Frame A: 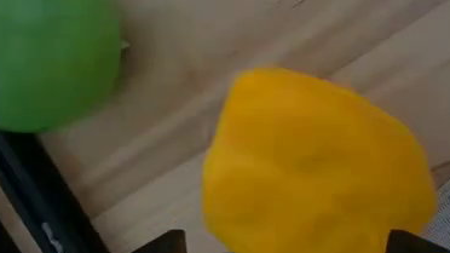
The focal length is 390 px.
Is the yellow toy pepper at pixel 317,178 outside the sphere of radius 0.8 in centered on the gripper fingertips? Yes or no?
Yes
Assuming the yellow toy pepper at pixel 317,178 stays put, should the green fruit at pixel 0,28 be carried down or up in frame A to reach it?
Down
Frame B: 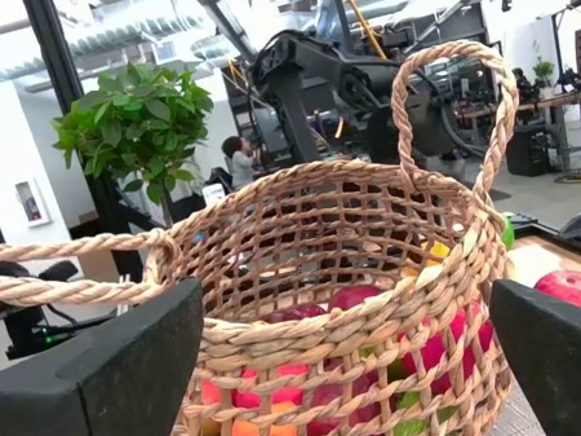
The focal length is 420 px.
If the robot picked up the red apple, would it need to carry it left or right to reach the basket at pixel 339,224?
Left
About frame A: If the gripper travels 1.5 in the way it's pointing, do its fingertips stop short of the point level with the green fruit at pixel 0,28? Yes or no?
Yes
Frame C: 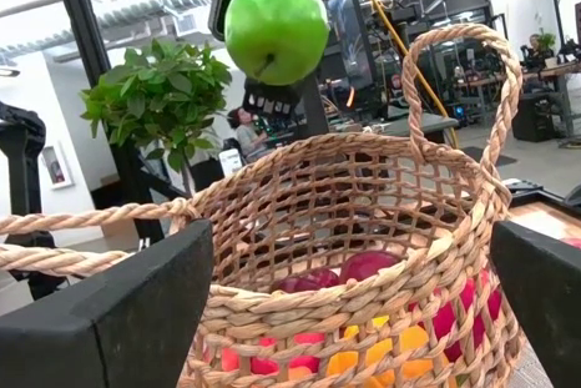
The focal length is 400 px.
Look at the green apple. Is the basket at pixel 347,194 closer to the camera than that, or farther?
Farther
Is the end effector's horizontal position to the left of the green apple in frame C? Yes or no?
No
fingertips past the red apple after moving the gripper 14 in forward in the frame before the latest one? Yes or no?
Yes
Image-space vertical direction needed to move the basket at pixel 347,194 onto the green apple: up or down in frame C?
Up
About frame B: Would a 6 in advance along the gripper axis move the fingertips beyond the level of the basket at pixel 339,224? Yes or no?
No
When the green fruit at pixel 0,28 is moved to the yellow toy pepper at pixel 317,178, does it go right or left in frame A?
Right
